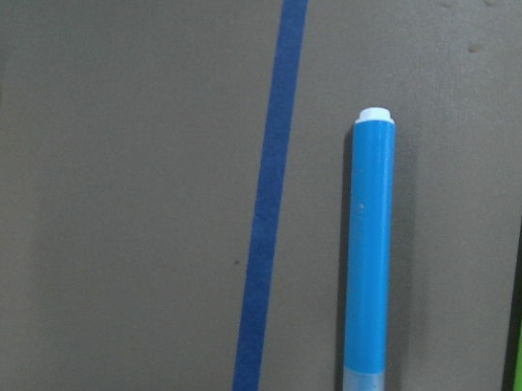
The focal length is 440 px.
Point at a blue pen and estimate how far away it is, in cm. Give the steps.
Position in the image: (374, 126)
Edge pixels: (348, 274), (387, 276)
Apparent size = √((387 − 348)² + (276 − 274)²) = 39 px
Real size ≈ 1.4 cm
Distance = focal length × real size ÷ apparent size = 440 × 1.4 ÷ 39 = 15.8 cm
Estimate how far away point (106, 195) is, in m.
0.17
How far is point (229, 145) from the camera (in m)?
0.17
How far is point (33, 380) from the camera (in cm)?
16.8
